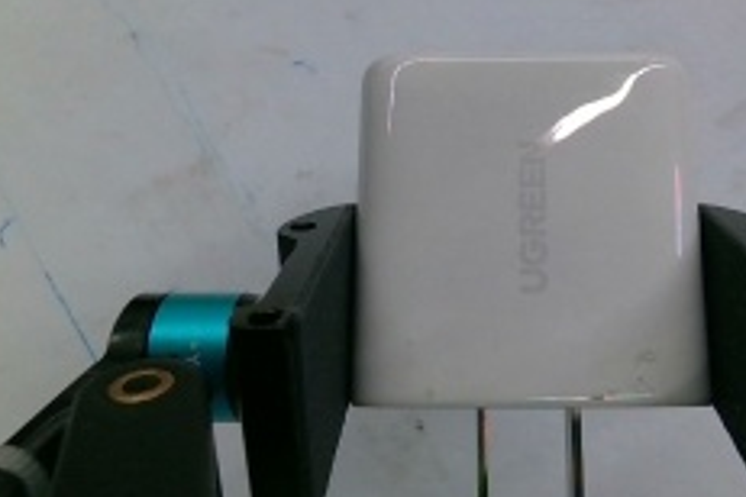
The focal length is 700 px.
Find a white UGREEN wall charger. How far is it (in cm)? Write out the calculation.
Position in the image: (531, 308)
Edge pixels: (532, 59), (532, 405)
Size in pixels = 405 - 59 = 346 px
Physical size ≈ 5.2 cm
Depth = focal length × physical size / size in pixels = 700 × 5.2 / 346 = 10.5 cm
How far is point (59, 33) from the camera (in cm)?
20.9
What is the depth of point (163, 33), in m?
0.21
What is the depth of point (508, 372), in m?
0.10
